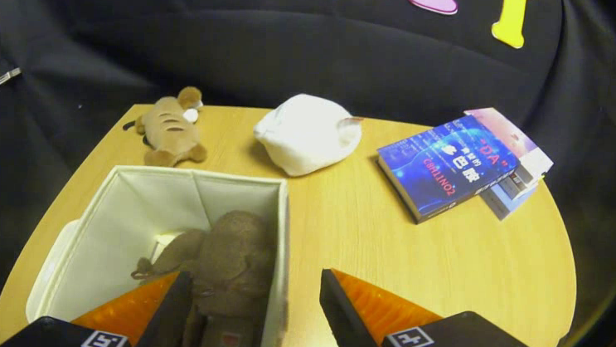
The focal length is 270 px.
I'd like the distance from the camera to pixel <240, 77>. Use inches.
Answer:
24.9 inches
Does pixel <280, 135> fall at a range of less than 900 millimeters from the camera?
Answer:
yes
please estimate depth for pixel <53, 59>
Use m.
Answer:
0.456 meters
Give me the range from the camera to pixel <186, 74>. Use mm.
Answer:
617 millimeters
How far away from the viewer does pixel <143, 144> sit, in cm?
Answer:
51.1 centimeters
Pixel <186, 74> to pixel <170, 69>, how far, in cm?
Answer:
4.8 centimeters
